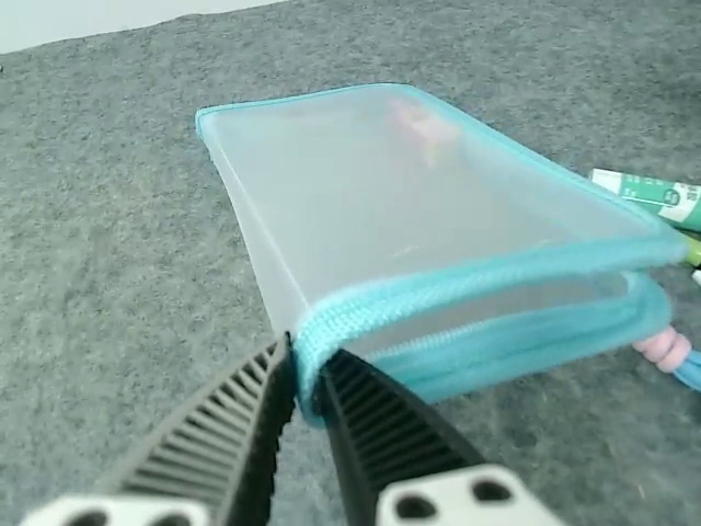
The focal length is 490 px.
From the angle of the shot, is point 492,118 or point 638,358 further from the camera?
point 492,118

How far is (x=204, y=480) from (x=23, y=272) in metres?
0.22

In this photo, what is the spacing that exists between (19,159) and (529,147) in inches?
11.24

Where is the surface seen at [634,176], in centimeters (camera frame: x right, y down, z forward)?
(12.2, -3.8, 21.3)

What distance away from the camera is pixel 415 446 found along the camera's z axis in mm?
85

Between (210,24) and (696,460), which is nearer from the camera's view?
(696,460)

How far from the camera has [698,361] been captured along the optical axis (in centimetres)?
17.1

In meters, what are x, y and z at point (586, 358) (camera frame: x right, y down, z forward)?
(0.088, 0.034, 0.183)

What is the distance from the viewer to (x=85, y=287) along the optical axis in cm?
23.3

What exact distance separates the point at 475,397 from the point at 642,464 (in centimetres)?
5.6

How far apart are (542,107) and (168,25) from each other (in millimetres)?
263

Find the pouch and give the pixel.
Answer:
[416,219]

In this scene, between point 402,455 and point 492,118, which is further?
point 492,118

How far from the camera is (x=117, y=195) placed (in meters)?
0.26

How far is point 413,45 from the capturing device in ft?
0.96

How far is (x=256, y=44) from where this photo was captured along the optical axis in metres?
0.32

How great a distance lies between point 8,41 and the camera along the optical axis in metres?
0.35

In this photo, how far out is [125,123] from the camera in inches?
11.66
